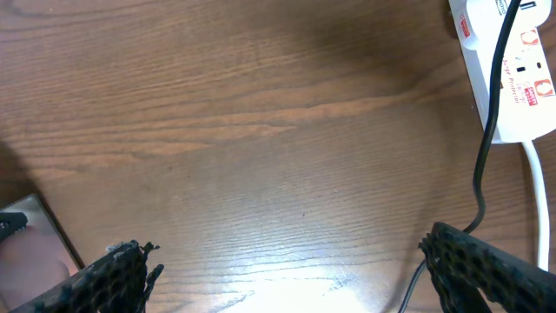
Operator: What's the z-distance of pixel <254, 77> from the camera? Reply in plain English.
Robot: The camera is 0.339 metres from pixel <254, 77>.
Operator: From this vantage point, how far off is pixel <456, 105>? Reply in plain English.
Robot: Roughly 0.311 metres.
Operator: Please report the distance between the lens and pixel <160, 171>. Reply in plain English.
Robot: I'd estimate 0.347 metres.
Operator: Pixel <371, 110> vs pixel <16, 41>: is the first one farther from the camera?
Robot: No.
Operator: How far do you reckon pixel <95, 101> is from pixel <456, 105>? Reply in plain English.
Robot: They're about 0.436 metres apart.
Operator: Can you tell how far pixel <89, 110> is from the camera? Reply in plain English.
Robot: Around 0.362 metres.
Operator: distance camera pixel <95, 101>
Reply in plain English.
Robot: I'd estimate 0.362 metres.
